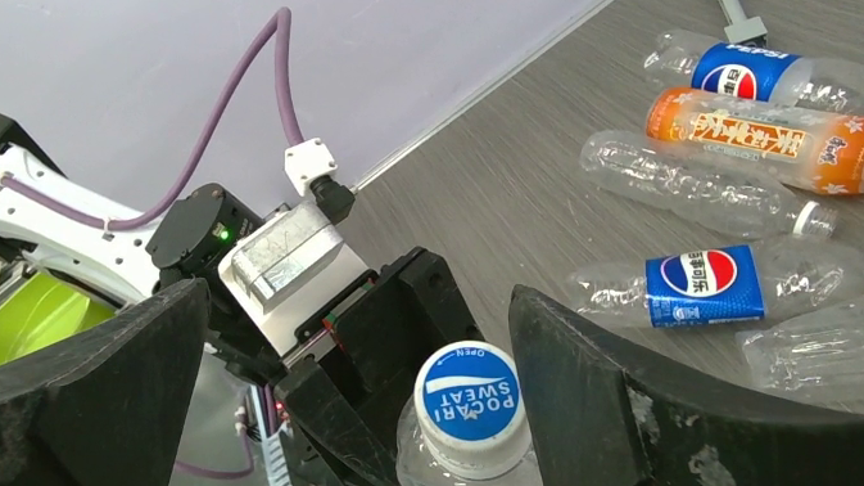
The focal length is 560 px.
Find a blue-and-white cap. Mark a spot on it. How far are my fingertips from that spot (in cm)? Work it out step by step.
Where the fingertips would meet: at (354, 293), depth: about 14.9 cm
Blue-and-white cap: at (467, 406), depth: about 13.9 cm
Forward = object depth - fingertip depth = 13.9 - 14.9 = -1.0 cm
Right of the fingertips: about 2.9 cm
Down from the fingertips: about 2.7 cm
Straight-line distance = sqrt(forward^2 + right^2 + down^2) = sqrt((-1.0)^2 + 2.9^2 + 2.7^2) = 4.1 cm
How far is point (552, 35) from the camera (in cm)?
78.2
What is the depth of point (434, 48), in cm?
79.5
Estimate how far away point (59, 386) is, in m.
0.079
